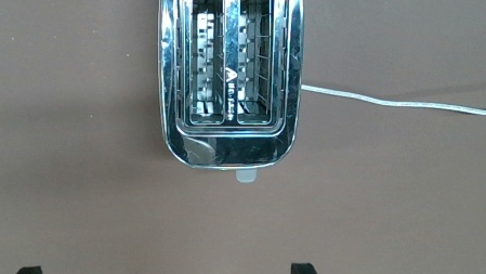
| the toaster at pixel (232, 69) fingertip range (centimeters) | 31.5 |
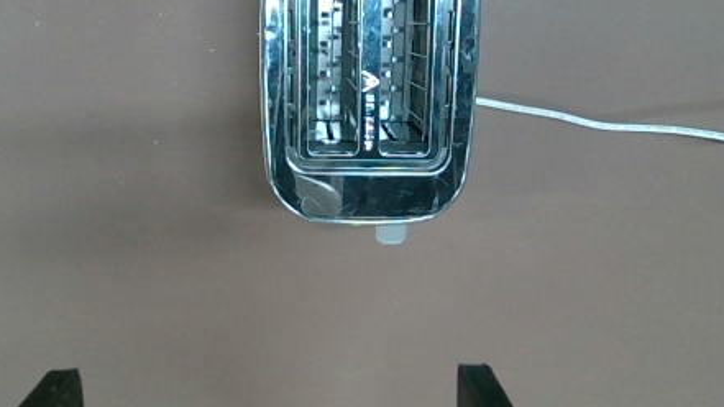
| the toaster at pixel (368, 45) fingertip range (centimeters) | 31.6 |
